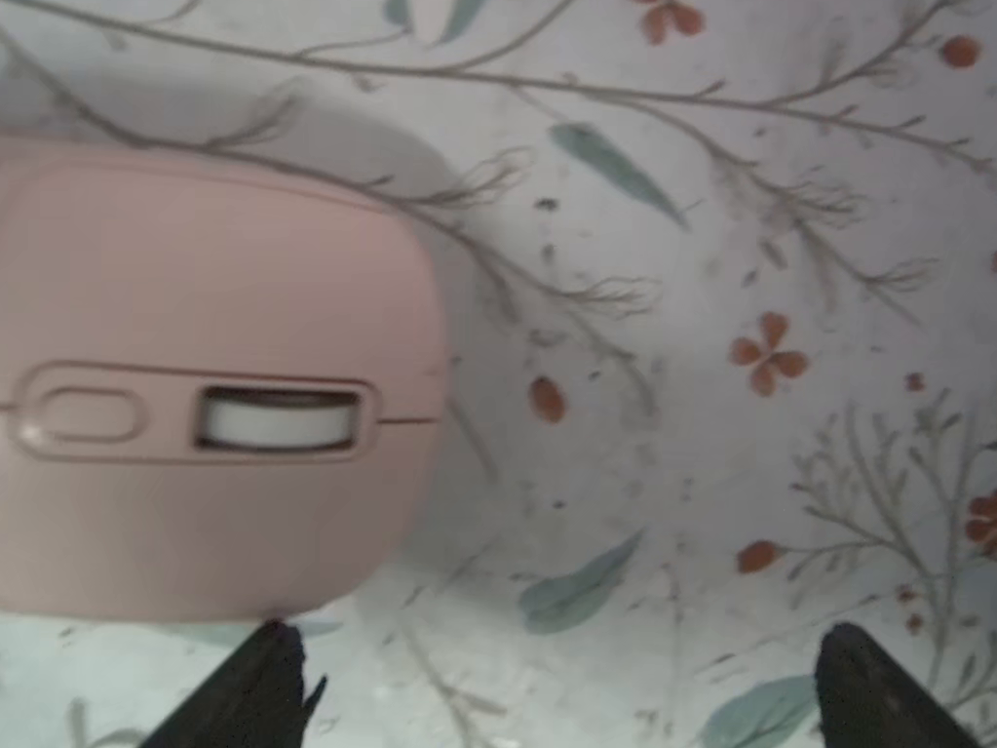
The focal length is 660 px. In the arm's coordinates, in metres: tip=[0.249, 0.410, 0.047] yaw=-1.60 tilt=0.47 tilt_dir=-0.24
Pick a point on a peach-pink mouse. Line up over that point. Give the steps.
Peach-pink mouse: at (37, 369)
Spot straight below the gripper: (550, 591)
Offset right in the picture ≈ -0.065 m
Offset up in the picture ≈ 0.041 m
Picture right, in the arm's axes = (cos(yaw), sin(yaw)) = (cos(-1.60), sin(-1.60)) = (-0.029, -1.000)
Picture up, in the arm's axes = (-sin(yaw), cos(yaw)) = (1.000, -0.029)
Move = offset right × picture right + offset up × picture up = -0.065 × (-0.029, -1.000) + 0.041 × (1.000, -0.029) = (0.043, 0.064) m
Goal = tip + move = (0.249, 0.410) + (0.043, 0.064) = (0.292, 0.474) m
Length of the move = √(0.043² + 0.064²) = 0.077 m
Lined up already (within 0.02 m)? 0.077 ≥ 0.02, so no
